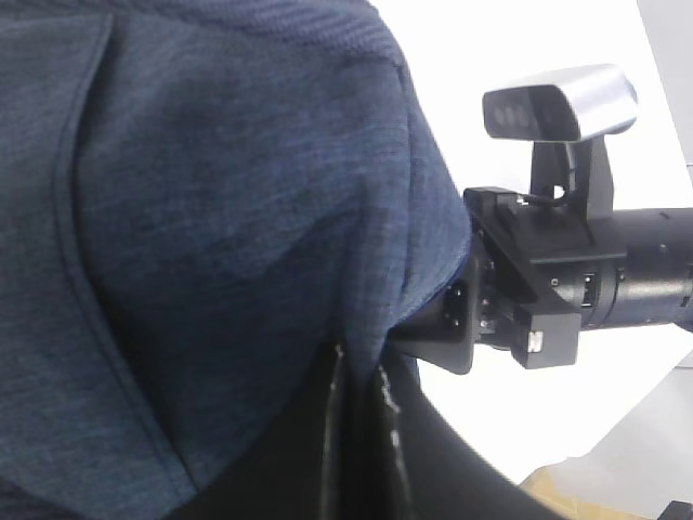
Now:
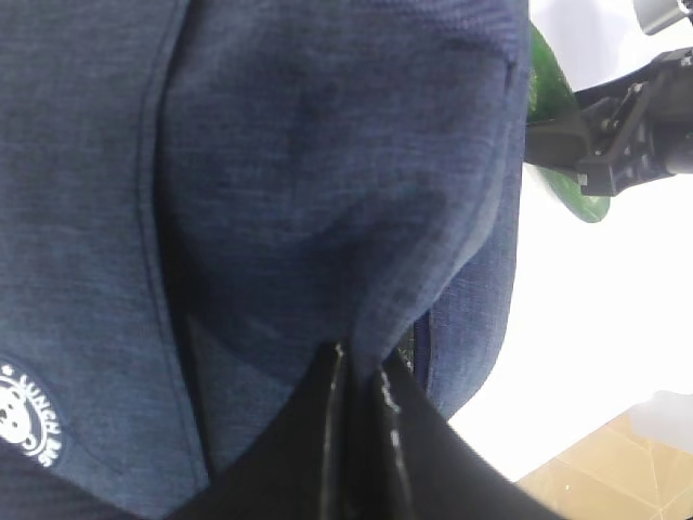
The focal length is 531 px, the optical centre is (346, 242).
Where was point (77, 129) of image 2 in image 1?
out of view
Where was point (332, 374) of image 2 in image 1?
on the gripper
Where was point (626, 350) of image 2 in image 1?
[516, 418]
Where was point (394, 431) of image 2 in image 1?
on the gripper
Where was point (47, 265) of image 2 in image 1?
out of view
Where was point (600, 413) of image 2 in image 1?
hidden
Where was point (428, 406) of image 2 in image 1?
on the gripper
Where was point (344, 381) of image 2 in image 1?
on the gripper
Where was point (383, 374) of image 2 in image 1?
on the gripper
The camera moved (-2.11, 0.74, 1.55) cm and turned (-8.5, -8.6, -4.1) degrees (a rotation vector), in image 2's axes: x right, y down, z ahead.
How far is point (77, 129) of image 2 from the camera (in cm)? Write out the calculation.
In image 1: out of view, so can't triangulate
Depth by eye ≈ 11.8 cm
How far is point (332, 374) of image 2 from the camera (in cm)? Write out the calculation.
In image 1: it moves with the camera, so can't triangulate
Depth by eye ≈ 9.9 cm
